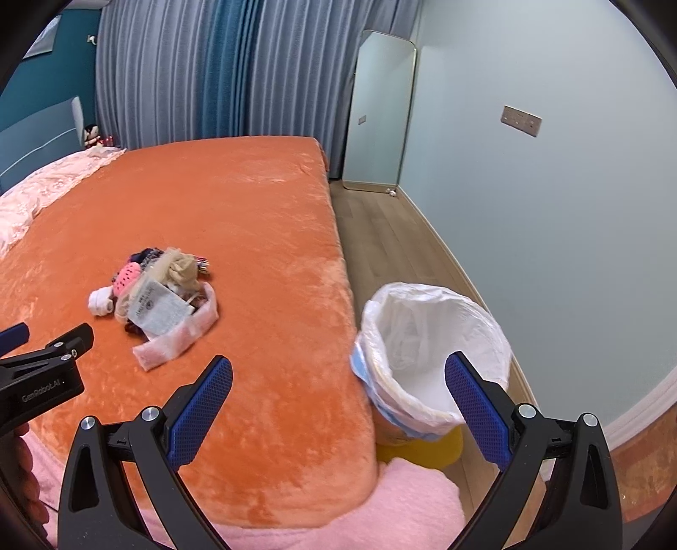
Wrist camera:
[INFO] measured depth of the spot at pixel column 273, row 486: 22 centimeters
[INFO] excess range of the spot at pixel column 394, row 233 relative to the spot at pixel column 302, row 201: 93 centimeters
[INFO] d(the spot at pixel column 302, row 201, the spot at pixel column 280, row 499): 71 centimeters
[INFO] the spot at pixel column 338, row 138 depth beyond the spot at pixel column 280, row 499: 171 centimeters
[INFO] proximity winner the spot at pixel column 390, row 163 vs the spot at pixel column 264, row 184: The spot at pixel column 264, row 184
